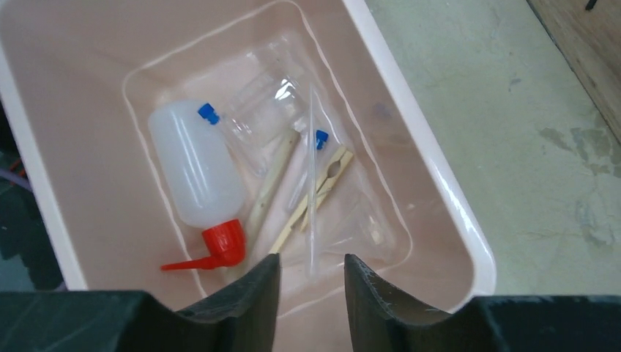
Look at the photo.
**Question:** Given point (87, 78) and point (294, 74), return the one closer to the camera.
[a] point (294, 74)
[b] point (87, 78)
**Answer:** [b]

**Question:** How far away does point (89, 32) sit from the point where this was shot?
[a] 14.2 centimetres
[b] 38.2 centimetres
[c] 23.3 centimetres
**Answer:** [c]

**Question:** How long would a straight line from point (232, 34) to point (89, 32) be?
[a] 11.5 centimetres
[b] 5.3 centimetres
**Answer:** [a]

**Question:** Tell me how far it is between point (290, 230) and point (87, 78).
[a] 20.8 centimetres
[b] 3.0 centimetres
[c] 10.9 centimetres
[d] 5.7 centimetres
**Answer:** [a]

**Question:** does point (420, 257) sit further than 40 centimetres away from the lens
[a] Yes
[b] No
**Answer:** [b]

